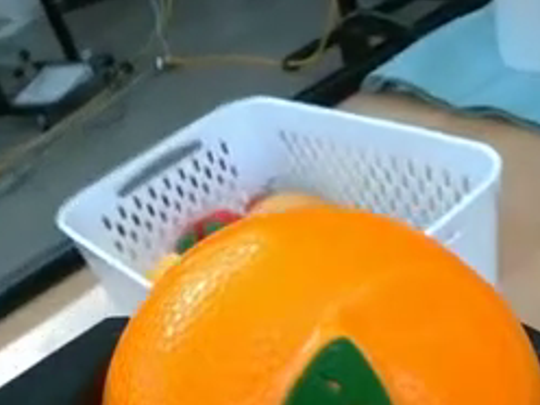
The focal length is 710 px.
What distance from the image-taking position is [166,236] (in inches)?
16.42

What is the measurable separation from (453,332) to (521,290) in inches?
11.85

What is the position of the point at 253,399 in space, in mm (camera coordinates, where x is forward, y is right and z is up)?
(72, -2, -20)

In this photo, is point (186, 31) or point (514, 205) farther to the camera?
point (186, 31)

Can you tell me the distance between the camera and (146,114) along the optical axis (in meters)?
2.973

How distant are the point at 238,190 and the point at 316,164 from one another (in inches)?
2.11

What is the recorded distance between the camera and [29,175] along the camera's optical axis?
2.786 meters

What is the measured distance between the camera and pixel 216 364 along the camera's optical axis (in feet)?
0.242

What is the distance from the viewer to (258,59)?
10.225 ft

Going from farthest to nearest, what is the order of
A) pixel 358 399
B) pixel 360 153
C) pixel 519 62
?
pixel 519 62 → pixel 360 153 → pixel 358 399

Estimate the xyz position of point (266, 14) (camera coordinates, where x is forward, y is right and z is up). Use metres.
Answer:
(3.670, -0.025, 0.965)

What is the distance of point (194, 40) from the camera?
3.632 meters

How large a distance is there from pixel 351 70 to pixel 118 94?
9.247 ft

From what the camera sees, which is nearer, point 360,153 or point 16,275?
point 360,153

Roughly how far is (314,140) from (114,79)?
126.28 inches

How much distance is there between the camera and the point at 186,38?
3.718 m

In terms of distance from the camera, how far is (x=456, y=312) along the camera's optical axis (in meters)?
0.078

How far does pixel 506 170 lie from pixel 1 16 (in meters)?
4.090

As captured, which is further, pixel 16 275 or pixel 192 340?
pixel 16 275

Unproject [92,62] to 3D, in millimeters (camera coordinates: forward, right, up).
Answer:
(3495, -892, 699)

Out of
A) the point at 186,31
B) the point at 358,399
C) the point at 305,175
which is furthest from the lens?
the point at 186,31

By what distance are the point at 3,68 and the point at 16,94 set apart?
0.405 m

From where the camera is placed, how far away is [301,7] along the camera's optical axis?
3.567m
